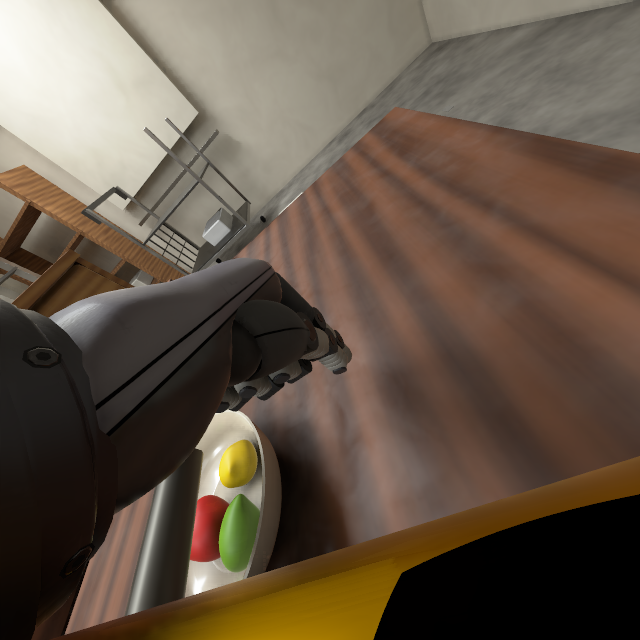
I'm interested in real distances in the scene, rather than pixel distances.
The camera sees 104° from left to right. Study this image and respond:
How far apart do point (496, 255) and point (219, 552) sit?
12.45 inches

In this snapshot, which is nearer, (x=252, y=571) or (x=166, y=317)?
(x=166, y=317)

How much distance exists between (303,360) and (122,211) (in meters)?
4.48

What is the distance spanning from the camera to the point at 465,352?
175 mm

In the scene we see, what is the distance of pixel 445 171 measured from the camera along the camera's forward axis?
0.931 ft

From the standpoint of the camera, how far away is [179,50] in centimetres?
251.8

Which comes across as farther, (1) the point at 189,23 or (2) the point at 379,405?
(1) the point at 189,23

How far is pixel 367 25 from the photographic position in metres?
2.65

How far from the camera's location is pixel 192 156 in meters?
3.13

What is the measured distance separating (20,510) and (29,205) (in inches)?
168.45

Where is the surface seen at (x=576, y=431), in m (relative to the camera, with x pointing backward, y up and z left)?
(-0.124, -0.056, -0.129)

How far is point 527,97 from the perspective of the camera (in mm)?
1465

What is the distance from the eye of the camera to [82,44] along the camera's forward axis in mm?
2294

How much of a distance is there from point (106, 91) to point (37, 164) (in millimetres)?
1299

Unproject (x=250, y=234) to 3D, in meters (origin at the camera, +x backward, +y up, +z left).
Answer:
(-3.406, 1.176, 0.956)

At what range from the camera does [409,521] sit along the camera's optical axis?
5.78 inches

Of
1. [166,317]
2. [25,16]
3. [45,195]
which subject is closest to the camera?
[166,317]

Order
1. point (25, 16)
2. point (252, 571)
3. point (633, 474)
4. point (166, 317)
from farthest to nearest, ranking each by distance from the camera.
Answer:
point (25, 16)
point (252, 571)
point (166, 317)
point (633, 474)

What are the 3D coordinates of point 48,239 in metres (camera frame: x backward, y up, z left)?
(-3.451, 1.122, 3.783)

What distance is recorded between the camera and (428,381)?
18.0 centimetres

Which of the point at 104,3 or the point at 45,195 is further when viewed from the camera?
the point at 45,195

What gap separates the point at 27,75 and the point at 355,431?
4288mm

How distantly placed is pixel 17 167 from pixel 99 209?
0.73 metres
